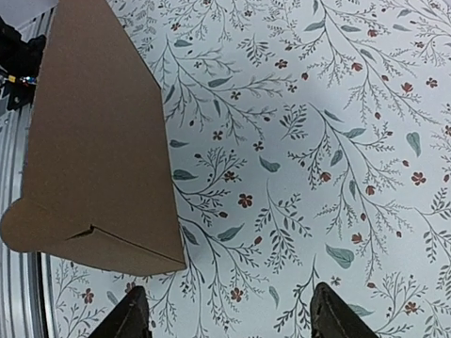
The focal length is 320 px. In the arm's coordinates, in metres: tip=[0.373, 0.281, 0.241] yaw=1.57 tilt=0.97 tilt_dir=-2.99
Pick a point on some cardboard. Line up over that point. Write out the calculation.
Cardboard: at (95, 207)
Going straight down, the gripper lands at: (279, 299)
Gap right in the image ≈ -0.100 m
Gap up in the image ≈ 0.055 m
Image right, in the arm's axes = (cos(yaw), sin(yaw)) = (cos(1.57), sin(1.57)) = (0.001, 1.000)
Image up, in the arm's axes = (-sin(yaw), cos(yaw)) = (-1.000, 0.001)
Move = gap right × image right + gap up × image up = -0.100 × (0.001, 1.000) + 0.055 × (-1.000, 0.001) = (-0.055, -0.100) m
New position = tip + move = (0.373, 0.281) + (-0.055, -0.100) = (0.318, 0.181) m
Length of the move = √((-0.055)² + (-0.100)²) = 0.114 m
Lined up to begin with (within 0.02 m)? 0.114 ≥ 0.02, so no
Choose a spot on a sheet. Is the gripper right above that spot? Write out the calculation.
Sheet: at (346, 123)
Going straight down, the gripper lands at: (279, 299)
Gap right in the image ≈ 0.097 m
Gap up in the image ≈ 0.193 m
Image right, in the arm's axes = (cos(yaw), sin(yaw)) = (cos(1.57), sin(1.57)) = (0.001, 1.000)
Image up, in the arm's axes = (-sin(yaw), cos(yaw)) = (-1.000, 0.001)
Move = gap right × image right + gap up × image up = 0.097 × (0.001, 1.000) + 0.193 × (-1.000, 0.001) = (-0.193, 0.097) m
New position = tip + move = (0.373, 0.281) + (-0.193, 0.097) = (0.180, 0.378) m
Length of the move = √((-0.193)² + 0.097²) = 0.216 m
Lined up (within 0.02 m)? 0.216 ≥ 0.02, so no
